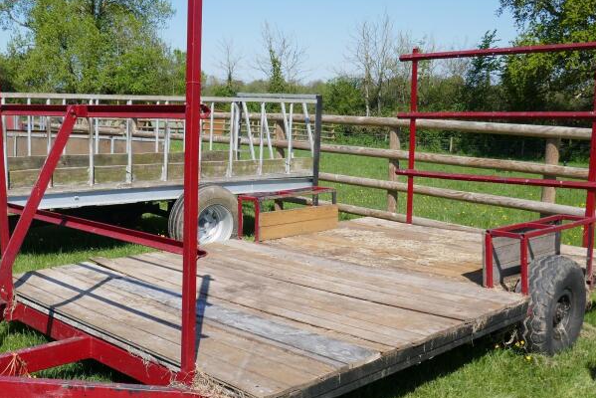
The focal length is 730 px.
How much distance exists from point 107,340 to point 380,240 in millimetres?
3647

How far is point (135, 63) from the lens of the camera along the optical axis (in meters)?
45.5

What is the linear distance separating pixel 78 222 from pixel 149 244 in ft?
2.76

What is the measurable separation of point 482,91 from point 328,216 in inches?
1269

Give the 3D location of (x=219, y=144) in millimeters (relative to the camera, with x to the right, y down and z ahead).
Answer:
(-2067, -1417, 19179)

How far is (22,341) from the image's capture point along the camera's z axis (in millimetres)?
4887

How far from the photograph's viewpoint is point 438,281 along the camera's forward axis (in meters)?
5.45

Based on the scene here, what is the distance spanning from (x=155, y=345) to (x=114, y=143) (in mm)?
6349

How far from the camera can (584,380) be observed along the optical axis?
485cm

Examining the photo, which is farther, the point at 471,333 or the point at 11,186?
the point at 11,186

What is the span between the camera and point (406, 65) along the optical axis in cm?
3847

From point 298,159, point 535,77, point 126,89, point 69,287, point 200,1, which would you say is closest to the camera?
point 200,1

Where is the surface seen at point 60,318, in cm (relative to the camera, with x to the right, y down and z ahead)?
(-144, 72, 428)

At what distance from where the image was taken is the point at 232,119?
8700 millimetres

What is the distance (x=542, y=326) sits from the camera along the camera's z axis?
505 centimetres

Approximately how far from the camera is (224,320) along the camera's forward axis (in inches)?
171

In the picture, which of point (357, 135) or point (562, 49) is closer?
point (562, 49)

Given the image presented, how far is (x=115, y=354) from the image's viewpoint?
387 cm

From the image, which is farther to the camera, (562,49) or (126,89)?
(126,89)

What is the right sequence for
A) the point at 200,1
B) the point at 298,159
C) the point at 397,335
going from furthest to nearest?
the point at 298,159
the point at 397,335
the point at 200,1

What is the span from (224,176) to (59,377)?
445 centimetres

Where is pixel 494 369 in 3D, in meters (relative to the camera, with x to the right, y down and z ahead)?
(1.29, 1.13, 4.93)

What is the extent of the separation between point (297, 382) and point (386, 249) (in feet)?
11.3
